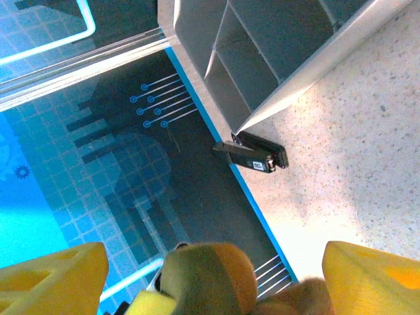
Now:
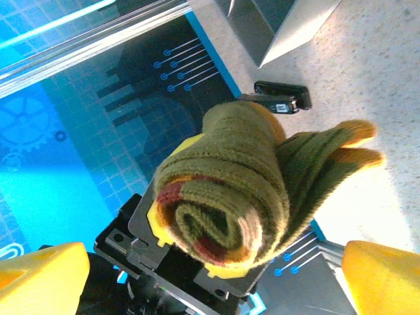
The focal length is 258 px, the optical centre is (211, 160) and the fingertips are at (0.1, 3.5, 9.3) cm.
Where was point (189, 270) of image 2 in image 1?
out of view
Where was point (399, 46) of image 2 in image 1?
[376, 136]
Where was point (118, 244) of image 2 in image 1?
out of view
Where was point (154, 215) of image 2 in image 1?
out of view
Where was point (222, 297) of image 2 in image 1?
out of view
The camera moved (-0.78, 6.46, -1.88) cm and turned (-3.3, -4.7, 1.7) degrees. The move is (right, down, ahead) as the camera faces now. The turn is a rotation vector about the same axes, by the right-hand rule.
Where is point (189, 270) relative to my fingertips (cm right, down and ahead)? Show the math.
Same point in image 1: out of view, so can't triangulate
Depth ~ 14.2 cm
Right of the camera = (x - centre x) * depth / focal length = (189 - 211) * 14.2 / 258 = -1.2 cm
Down from the camera = (y - centre y) * depth / focal length = (270 - 160) * 14.2 / 258 = 6.1 cm
Offset = (right, down, depth) - fingertips = (-1.2, 6.1, 14.2) - (0.1, 3.5, 9.3) = (-1.3, 2.6, 4.9) cm
Between the fingers? no
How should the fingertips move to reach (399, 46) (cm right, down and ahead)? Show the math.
Same point in image 1: (376, 136)
Lens distortion: small
Corrected for the turn = (376, 136) rotated by (3.3, 4.7, -1.7) degrees = (408, 113)
Disparity in y = 113 - 46 = 67 px
Pixels from centre = 113 - 160 = -47 px
Depth = (focal length * move down - pixels from centre * move ahead) / disparity = (258 * 6.46 - (-47) * (-1.88)) / 67 = (1666.68 - 88.36) / 67 = 1578.32 / 67 = 23.6 cm
Right of the camera ~ 17.5 cm
Down from the camera ~ -10.5 cm
Offset = (right, down, depth) - fingertips = (17.5, -10.5, 23.6) - (0.1, 3.5, 9.3) = (17.4, -14.0, 14.3) cm
Between the fingers? no
